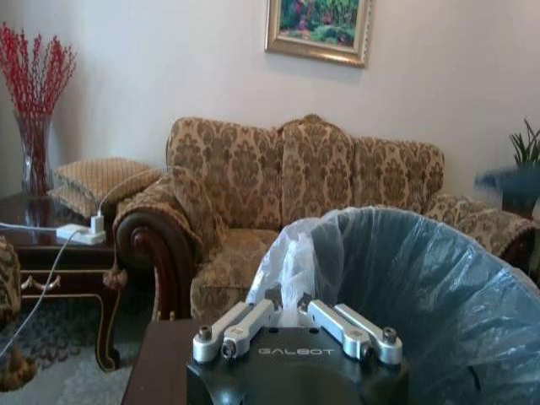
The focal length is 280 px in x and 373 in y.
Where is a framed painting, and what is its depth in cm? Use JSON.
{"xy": [326, 29], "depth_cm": 209.9}
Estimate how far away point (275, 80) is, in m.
2.101
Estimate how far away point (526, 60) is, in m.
2.462
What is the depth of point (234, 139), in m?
1.822
